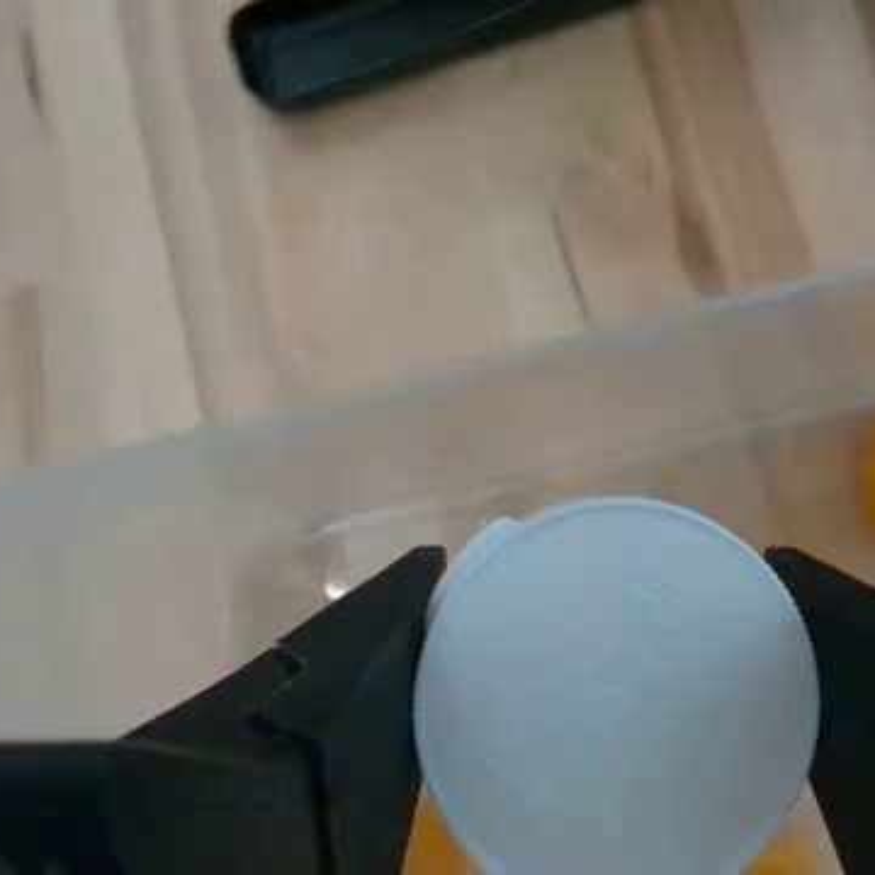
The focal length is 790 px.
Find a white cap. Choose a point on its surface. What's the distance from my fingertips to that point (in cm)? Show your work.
Where the fingertips would meet: pixel (619, 577), depth ≈ 10.9 cm
White cap: pixel (618, 689), depth ≈ 8.4 cm
Ahead = object depth - fingertip depth = 8.4 - 10.9 = -2.5 cm
Right of the fingertips ≈ -0.2 cm
Down from the fingertips ≈ 0.8 cm
Straight-line distance = sqrt(ahead^2 + right^2 + down^2) = sqrt((-2.5)^2 + (-0.2)^2 + 0.8^2) = 2.6 cm
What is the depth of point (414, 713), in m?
0.085
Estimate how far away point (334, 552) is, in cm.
16.7
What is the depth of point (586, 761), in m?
0.083
